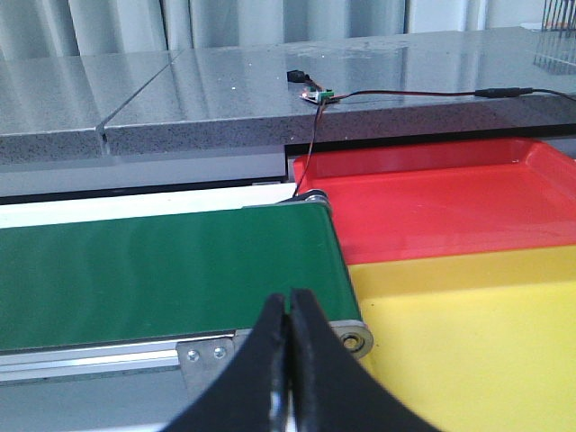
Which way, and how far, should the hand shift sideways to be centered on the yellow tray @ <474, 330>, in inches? Looks like 5.5 inches to the right.
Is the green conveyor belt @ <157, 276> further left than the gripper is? Yes
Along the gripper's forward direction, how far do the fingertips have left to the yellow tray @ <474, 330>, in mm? Estimated 187 millimetres.
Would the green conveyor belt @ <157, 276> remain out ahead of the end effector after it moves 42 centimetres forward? No
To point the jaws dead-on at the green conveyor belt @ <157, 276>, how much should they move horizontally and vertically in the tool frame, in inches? Move 3.7 inches to the left and 3.3 inches down.
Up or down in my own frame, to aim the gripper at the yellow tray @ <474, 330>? In the gripper's own frame, pointing straight at the yellow tray @ <474, 330> requires the gripper to move down.
